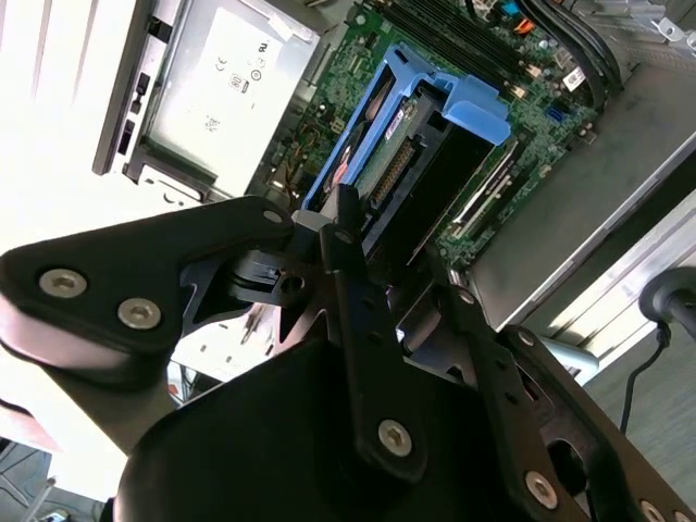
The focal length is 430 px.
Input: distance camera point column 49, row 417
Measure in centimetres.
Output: 6.7 centimetres.
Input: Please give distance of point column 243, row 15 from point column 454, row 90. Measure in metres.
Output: 0.196 metres.
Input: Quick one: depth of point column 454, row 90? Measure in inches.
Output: 4.6 inches.
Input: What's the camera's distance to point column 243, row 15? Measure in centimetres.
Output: 25.8 centimetres.
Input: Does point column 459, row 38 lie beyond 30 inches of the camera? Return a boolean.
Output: False
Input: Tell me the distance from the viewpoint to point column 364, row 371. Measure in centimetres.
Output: 7.5 centimetres.
